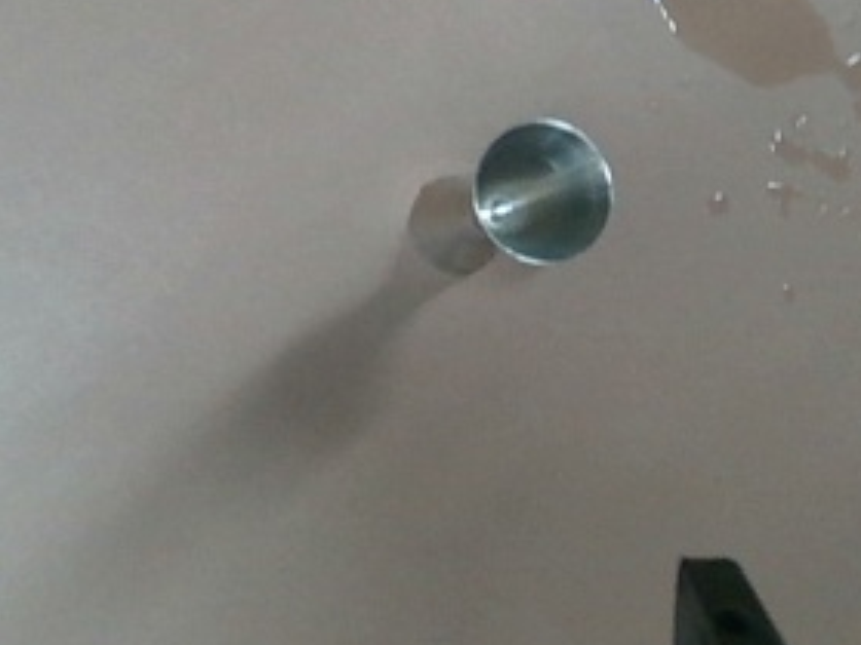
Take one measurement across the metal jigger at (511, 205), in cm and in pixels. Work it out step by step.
Actual size ≈ 4.3 cm
Endpoints: (481, 159), (551, 265)
Size in pixels = √((551 - 481)² + (265 - 159)²) = 127 px
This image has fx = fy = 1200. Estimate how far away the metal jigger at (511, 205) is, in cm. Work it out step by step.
Distance from the camera = focal length · actual size / size in pixels = 1200 · 4.3 / 127 = 40.6 cm
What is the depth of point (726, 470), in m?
0.519
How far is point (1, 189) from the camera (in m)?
0.475
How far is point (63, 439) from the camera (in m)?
0.467
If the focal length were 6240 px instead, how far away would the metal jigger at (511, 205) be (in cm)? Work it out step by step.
Distance from the camera = focal length · actual size / size in pixels = 6240 · 4.3 / 127 = 211.3 cm
